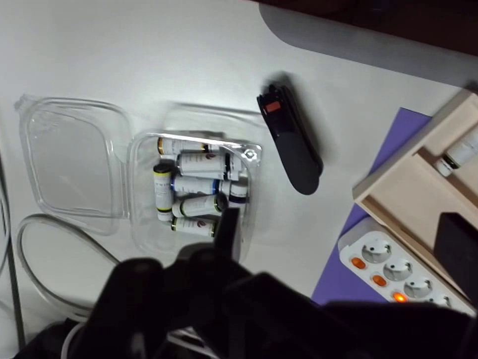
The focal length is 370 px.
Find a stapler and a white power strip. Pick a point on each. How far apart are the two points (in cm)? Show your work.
Stapler: pixel (294, 146), depth ≈ 40.6 cm
White power strip: pixel (367, 240), depth ≈ 47.9 cm
Offset across the image ≈ 15.3 cm
Depth offset = 47.9 − 40.6 = 7.3 cm
Distance = √(offset across the image² + depth offset²) = √(15.3² + 7.3²) = 17.0 cm
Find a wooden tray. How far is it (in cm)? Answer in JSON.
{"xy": [454, 187], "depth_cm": 45.1}
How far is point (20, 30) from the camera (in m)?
0.43
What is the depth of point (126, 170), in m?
0.50
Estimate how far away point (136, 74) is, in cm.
44.0
